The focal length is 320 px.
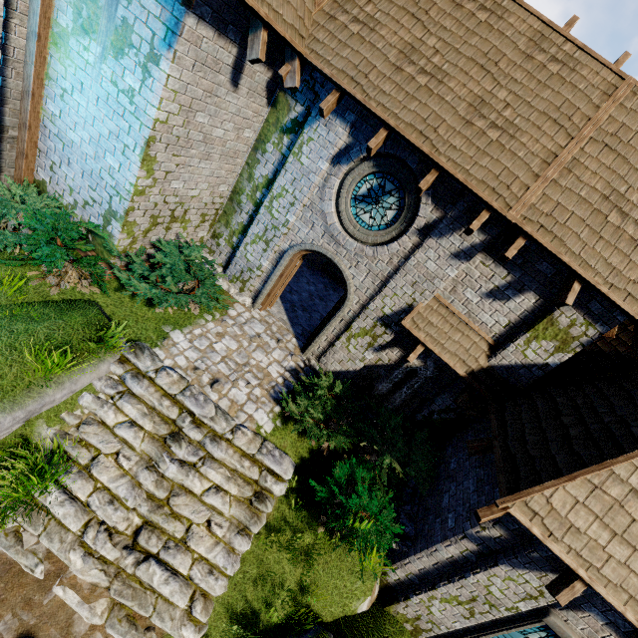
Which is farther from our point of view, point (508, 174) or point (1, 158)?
point (1, 158)

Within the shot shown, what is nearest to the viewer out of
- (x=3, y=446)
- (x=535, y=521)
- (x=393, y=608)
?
(x=535, y=521)

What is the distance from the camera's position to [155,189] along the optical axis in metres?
6.79

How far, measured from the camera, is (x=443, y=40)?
21.6 feet

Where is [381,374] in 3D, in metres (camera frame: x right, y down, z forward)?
(1.72, 1.53, 8.82)

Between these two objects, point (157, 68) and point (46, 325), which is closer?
point (157, 68)

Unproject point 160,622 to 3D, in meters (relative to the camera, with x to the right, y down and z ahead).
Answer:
(-2.66, 5.11, 5.38)

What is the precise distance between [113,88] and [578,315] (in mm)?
9878

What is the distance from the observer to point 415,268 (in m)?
7.39

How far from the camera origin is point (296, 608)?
20.7 feet

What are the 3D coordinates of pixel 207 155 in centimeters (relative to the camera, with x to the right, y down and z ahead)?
(-253, -374, 727)

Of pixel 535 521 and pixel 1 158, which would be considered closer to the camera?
pixel 535 521

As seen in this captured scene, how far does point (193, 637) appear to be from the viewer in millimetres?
5473

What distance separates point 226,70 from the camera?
611cm

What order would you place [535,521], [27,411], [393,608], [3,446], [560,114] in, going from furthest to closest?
1. [393,608]
2. [560,114]
3. [3,446]
4. [27,411]
5. [535,521]

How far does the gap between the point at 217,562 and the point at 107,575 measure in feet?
5.87

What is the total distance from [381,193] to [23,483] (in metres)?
8.77

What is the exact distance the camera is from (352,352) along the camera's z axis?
872 centimetres

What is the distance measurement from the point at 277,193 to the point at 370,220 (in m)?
2.47

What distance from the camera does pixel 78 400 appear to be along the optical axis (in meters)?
6.19

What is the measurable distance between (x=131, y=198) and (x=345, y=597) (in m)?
9.36

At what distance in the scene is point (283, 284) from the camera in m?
9.60

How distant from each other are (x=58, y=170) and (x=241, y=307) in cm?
511
